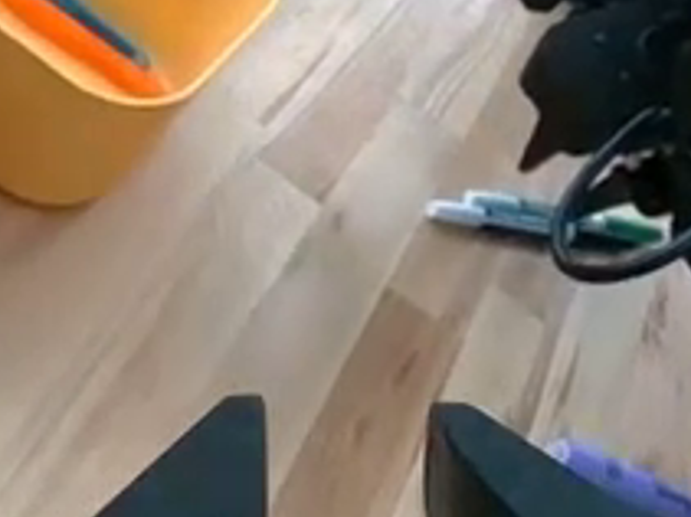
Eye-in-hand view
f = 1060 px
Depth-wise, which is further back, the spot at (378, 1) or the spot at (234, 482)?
spot at (378, 1)
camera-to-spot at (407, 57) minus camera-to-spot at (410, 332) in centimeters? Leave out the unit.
14.0
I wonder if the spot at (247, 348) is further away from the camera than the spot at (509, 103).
No
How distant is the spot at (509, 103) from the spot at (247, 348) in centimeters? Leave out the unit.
28.9
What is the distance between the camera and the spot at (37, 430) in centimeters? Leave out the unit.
34.9
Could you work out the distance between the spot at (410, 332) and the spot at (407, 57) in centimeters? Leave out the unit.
20.4
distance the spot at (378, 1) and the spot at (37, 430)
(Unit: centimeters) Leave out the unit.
37.8
